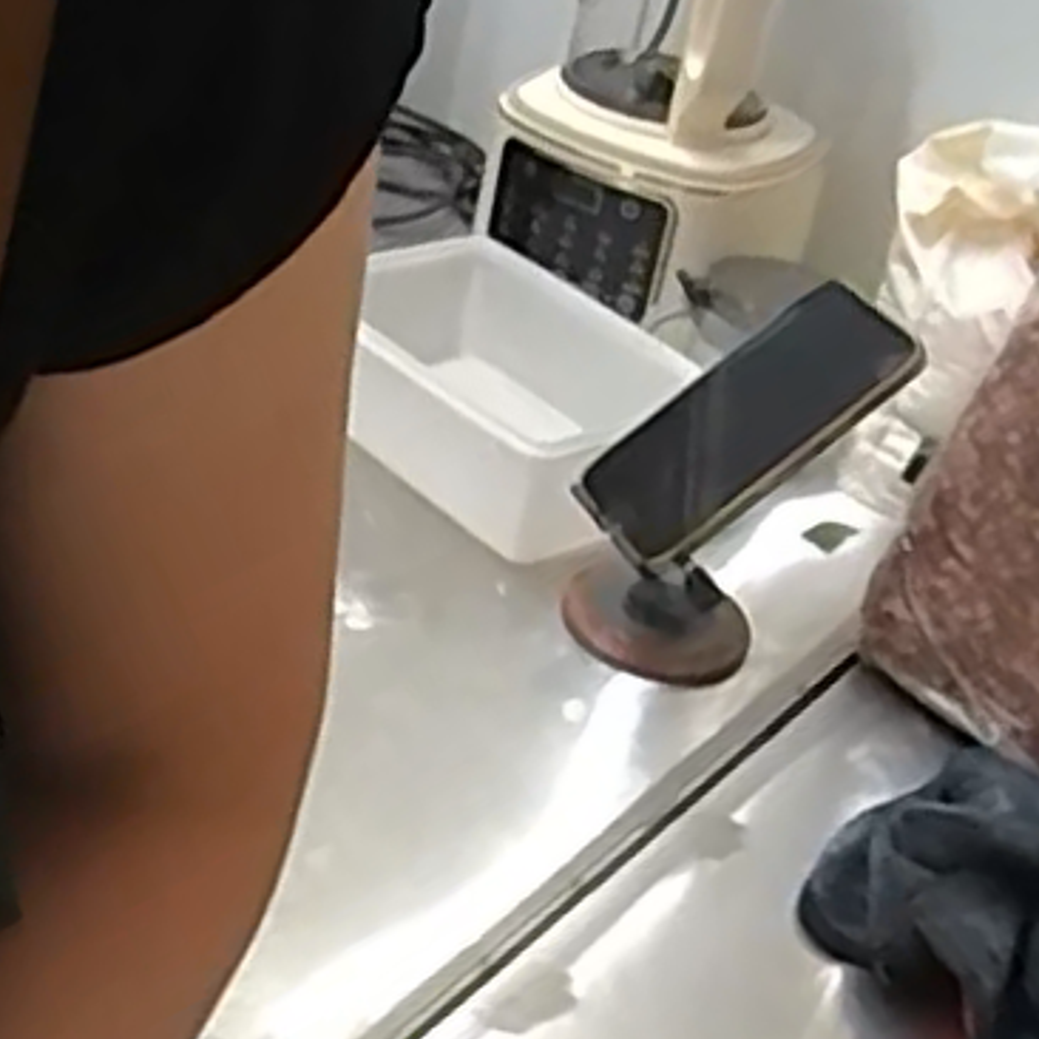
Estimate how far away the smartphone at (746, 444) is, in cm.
75.0
